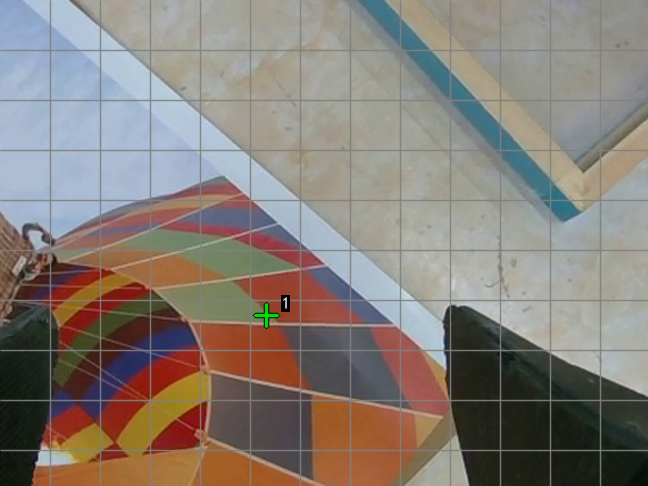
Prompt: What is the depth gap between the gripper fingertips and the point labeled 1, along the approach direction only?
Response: 10.0 cm more.

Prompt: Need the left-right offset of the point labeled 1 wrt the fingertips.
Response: It comes to 0.8 cm right.

